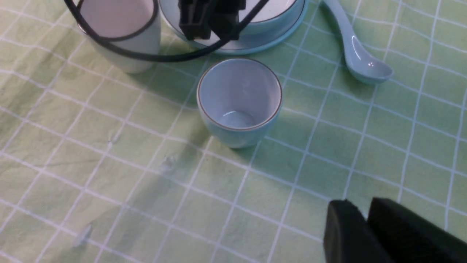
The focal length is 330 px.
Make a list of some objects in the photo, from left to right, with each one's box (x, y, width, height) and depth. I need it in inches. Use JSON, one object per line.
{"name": "white cup", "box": [77, 0, 84, 73], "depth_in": 14.1}
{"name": "light blue plate", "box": [159, 0, 149, 56], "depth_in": 14.7}
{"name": "light blue cup", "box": [197, 58, 86, 90], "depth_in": 13.6}
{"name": "light blue spoon", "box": [323, 0, 71, 84], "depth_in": 14.9}

